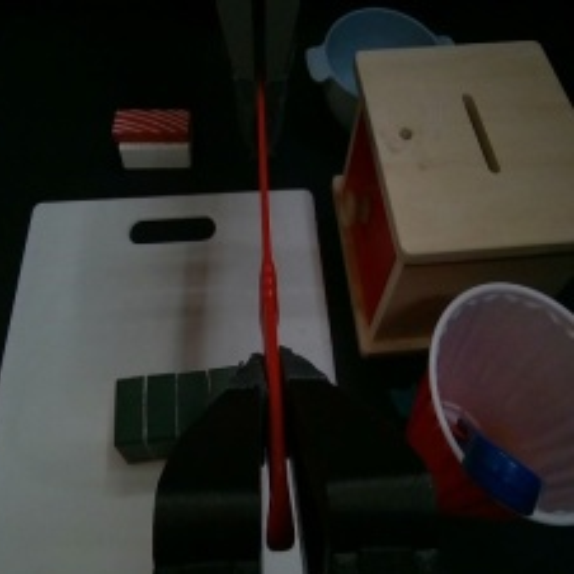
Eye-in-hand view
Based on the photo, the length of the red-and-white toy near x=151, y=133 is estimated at 7.1 centimeters.
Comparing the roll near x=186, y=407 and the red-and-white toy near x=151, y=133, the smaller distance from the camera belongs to the roll.
